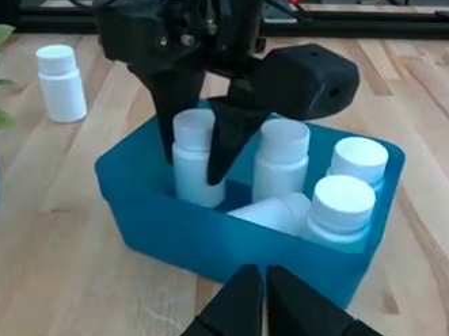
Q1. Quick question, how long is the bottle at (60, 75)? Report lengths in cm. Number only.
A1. 7.6

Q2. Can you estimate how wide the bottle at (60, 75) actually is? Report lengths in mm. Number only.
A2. 40

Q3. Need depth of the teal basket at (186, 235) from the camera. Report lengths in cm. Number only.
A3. 28.2

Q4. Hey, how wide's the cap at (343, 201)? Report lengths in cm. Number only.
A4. 3.3

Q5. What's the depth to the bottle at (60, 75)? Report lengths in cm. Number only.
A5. 43.3

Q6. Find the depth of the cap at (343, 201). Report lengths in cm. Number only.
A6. 25.3

